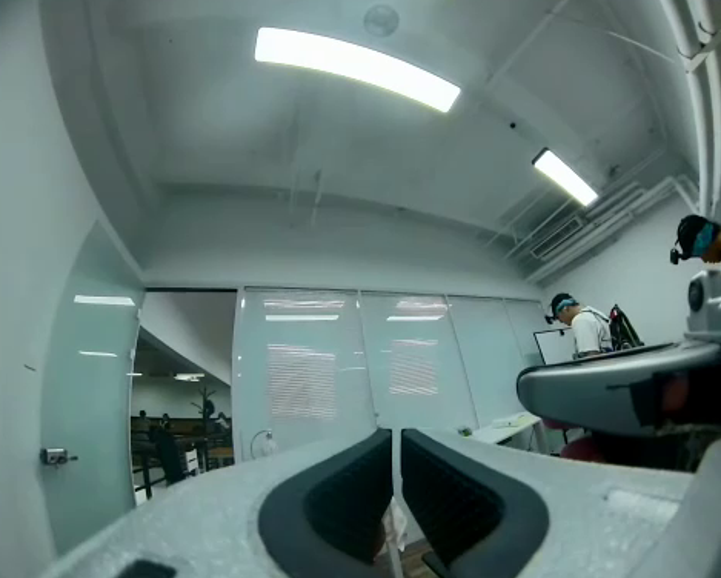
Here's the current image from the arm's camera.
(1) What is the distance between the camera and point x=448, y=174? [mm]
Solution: 2262 millimetres
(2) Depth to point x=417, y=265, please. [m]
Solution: 2.648 metres
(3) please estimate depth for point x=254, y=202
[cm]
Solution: 243.4 centimetres
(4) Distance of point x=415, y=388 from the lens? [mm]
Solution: 1903 millimetres
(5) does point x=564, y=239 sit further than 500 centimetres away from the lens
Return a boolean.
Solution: false
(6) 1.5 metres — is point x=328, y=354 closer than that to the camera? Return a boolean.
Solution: false
